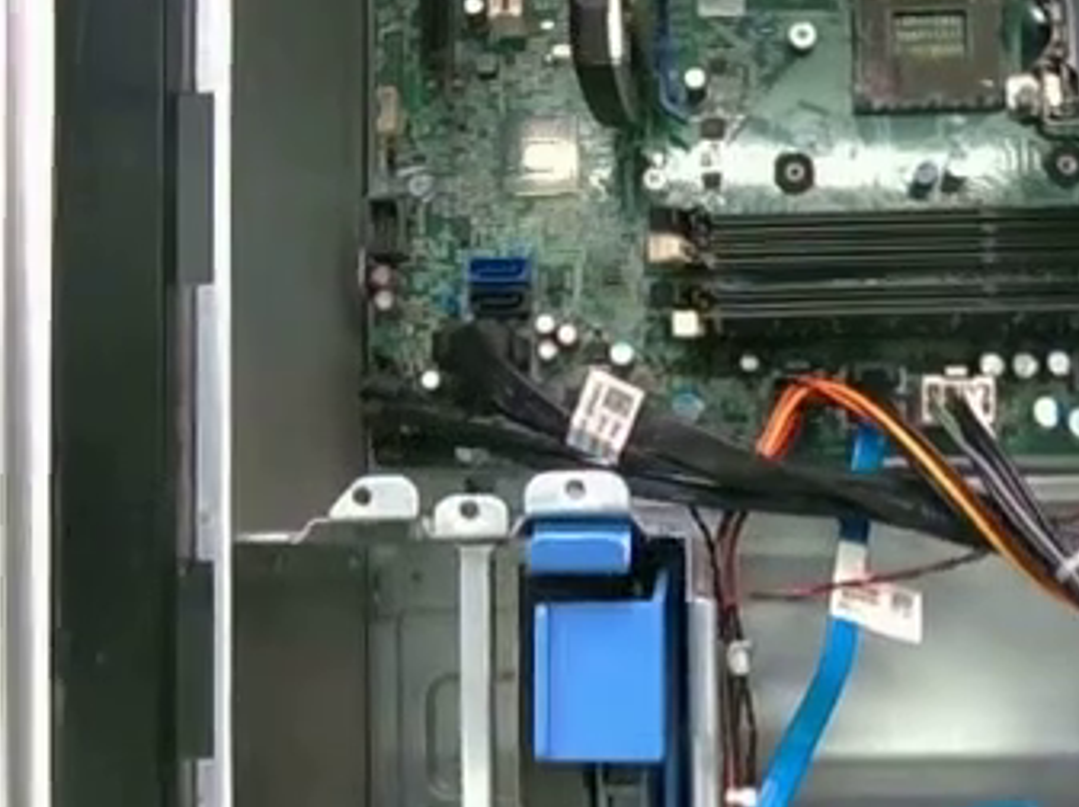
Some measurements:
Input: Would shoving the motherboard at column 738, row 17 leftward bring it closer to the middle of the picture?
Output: yes
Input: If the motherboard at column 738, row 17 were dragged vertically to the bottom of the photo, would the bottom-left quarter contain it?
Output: no
